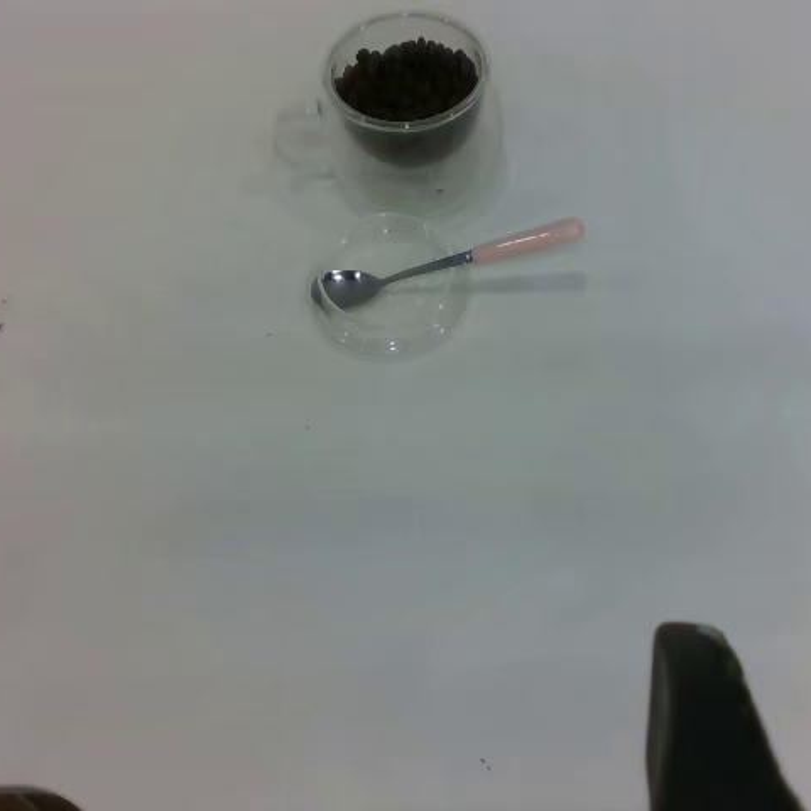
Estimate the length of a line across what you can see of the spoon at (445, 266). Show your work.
Actual size ≈ 14.4 cm
Opposite edges: (325, 293), (582, 236)
Apparent size = sqrt((582 - 325)^2 + (293 - 236)^2) = 263 px
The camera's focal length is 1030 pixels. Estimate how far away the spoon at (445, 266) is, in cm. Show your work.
Distance = focal length * actual size / apparent size = 1030 * 14.4 / 263 = 56.4 cm
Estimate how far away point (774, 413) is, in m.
0.521
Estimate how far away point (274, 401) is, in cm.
53.5
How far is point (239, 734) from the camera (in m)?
0.455
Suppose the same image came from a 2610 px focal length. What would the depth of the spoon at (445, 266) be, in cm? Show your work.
Distance = focal length * actual size / apparent size = 2610 * 14.4 / 263 = 142.9 cm
